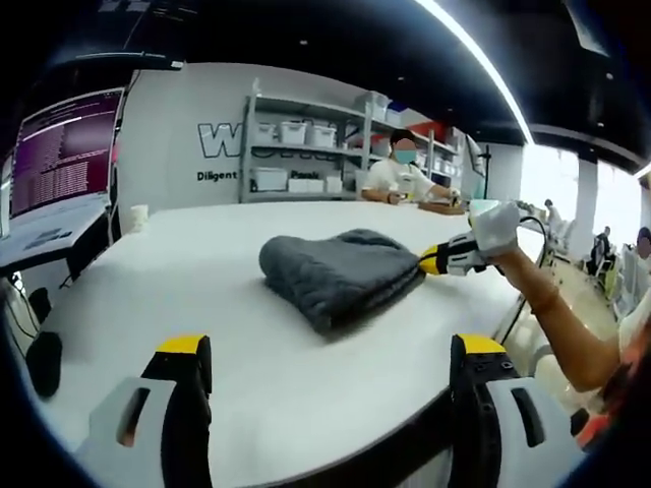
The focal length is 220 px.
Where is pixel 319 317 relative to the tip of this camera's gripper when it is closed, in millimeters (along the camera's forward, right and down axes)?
(93, -8, 27)

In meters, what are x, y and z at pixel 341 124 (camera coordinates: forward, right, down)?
(3.035, 0.182, -1.884)

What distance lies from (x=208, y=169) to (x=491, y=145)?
6591 mm

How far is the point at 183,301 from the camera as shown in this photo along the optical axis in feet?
0.787

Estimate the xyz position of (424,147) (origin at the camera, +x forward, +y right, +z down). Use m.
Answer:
(3.611, 1.845, -1.868)

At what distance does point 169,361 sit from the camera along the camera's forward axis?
0.064m

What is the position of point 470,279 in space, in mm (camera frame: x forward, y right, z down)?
(363, 282, 70)

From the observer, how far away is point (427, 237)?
2.138 feet

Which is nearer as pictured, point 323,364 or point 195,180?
point 323,364

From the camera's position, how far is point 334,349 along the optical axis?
199 millimetres

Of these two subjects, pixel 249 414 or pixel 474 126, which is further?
pixel 474 126

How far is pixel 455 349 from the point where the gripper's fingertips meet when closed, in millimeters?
78

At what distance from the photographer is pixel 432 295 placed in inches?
12.02

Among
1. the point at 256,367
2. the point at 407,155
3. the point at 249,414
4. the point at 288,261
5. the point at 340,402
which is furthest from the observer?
the point at 407,155

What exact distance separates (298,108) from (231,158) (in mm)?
1067

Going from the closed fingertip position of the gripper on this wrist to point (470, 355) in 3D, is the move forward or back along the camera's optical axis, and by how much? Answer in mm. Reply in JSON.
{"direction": "back", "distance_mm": 47}

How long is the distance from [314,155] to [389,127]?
1222mm

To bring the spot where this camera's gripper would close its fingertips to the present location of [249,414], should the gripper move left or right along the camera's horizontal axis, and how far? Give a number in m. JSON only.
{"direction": "left", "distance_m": 0.057}

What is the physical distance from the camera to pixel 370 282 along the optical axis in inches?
9.59

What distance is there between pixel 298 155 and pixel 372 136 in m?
1.315

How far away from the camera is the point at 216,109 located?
2070 mm

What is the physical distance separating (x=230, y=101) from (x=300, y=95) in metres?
1.012

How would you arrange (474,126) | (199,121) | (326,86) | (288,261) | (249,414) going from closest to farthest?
(249,414) → (288,261) → (199,121) → (326,86) → (474,126)

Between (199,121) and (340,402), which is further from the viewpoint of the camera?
(199,121)

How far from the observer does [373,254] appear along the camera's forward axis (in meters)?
0.342

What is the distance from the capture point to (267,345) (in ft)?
0.639

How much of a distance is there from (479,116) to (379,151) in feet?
9.868
